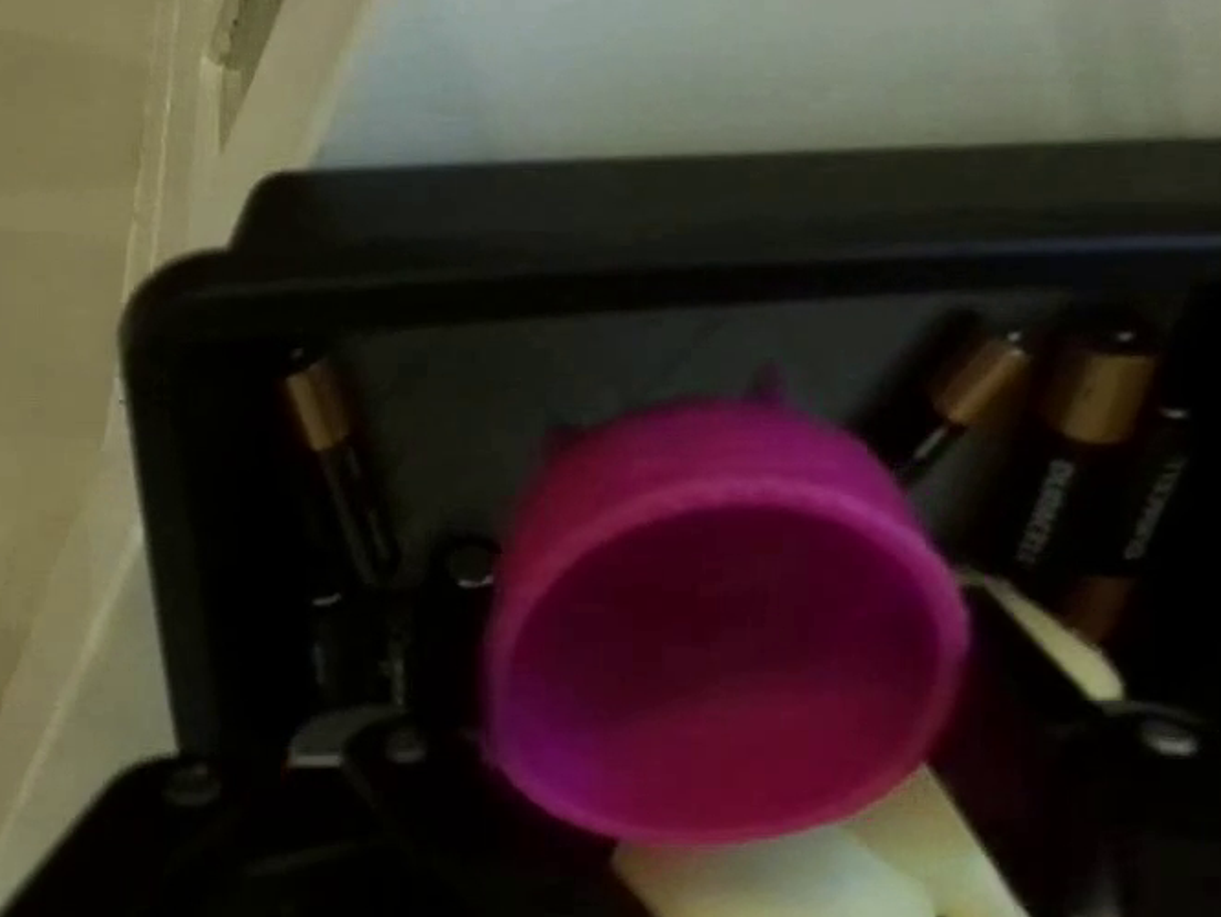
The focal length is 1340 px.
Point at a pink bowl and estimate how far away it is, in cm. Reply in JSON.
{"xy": [728, 620], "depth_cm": 17.3}
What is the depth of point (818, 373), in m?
0.21
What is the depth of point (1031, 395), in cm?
21.5
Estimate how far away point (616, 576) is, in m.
0.17
